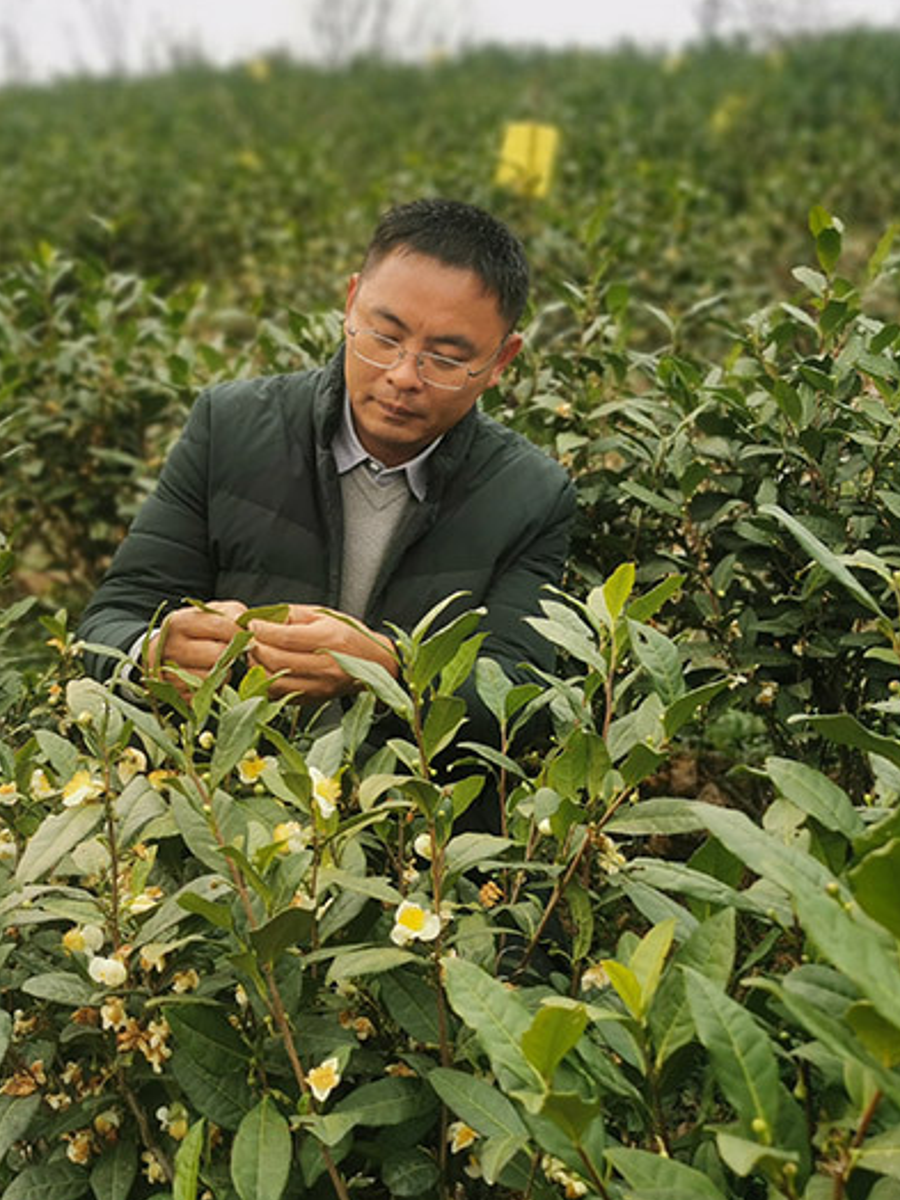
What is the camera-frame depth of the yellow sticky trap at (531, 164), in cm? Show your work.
Edges: (534, 120), (520, 196)
Physical size parallel to the image plane ≈ 33.8 cm
Apparent size = √((534 − 520)² + (196 − 120)²) = 77 px
Focal length ≈ 1230 px
Depth = focal length × physical size / apparent size = 1230 × 33.8 / 77 = 539.9 cm
